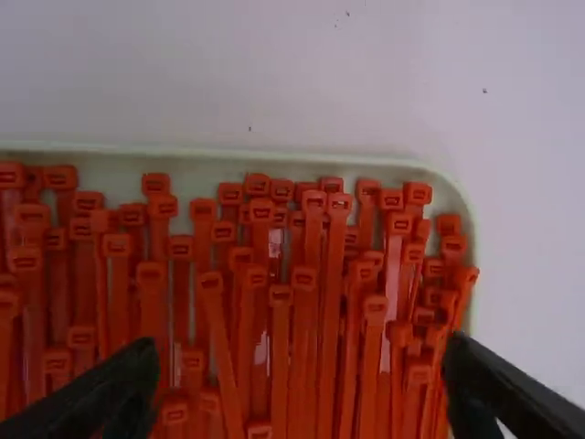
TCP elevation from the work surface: 5.4cm.
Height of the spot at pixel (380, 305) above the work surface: 1.5cm.
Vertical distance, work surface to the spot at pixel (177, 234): 0.0cm.
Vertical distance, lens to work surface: 14.5cm.
